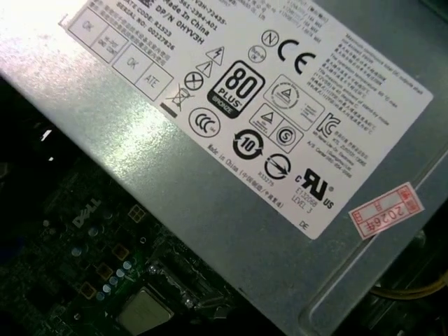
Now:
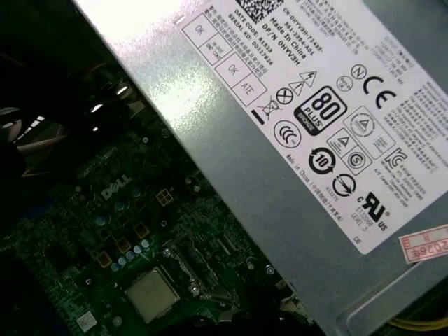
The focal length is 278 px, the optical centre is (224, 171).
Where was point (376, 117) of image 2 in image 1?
[298, 85]
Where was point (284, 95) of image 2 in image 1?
[193, 80]
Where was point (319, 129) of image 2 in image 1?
[238, 110]
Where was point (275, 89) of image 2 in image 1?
[182, 75]
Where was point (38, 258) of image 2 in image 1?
[19, 303]
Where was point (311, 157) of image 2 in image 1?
[235, 142]
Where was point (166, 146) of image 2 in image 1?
hidden
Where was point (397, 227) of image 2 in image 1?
[345, 201]
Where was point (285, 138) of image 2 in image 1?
[203, 127]
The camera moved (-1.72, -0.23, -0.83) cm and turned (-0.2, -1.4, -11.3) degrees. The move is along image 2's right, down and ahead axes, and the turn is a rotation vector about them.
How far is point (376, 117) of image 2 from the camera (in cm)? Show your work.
Match in image 1: (298, 85)
Lens distortion: small
Corrected for the turn = (298, 85) rotated by (0.2, 1.4, 11.3) degrees = (321, 100)
Shift in x = 321 − 376 = -55 px
Pixels from centre = 321 − 224 = 97 px
Depth = (focal length × move right − pixels from centre × move ahead) / shift = (278 × (-1.72) − 97 × (-0.83)) / (-55) = (-478.16 − (-80.51)) / (-55) = -397.65 / (-55) = 7.2 cm
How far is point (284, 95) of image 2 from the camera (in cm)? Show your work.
Match in image 1: (193, 80)
Lens distortion: small
Corrected for the turn = (193, 80) rotated by (0.2, 1.4, 11.3) degrees = (218, 75)
Shift in x = 218 − 284 = -66 px
Pixels from centre = 218 − 224 = -6 px
Depth = (focal length × move right − pixels from centre × move ahead) / shift = (278 × (-1.72) − (-6) × (-0.83)) / (-66) = (-478.16 − 4.98) / (-66) = -483.14 / (-66) = 7.3 cm
